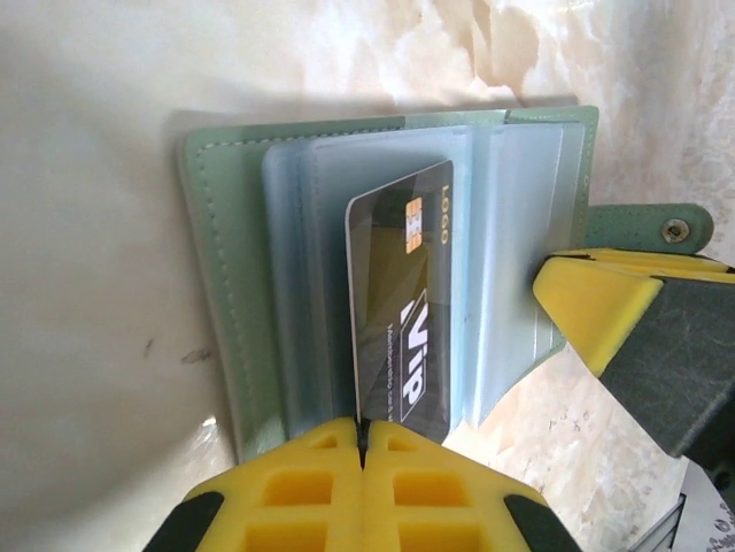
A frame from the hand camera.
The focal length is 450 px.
Work out how far the spot at pixel (x=645, y=53) is from the camera's viewpoint. Measure in millimeters. 214
What's the camera's distance to the spot at pixel (x=45, y=276) (millimeters)? 71
Depth reading at the black credit card at (x=402, y=304) (millimeters)? 102
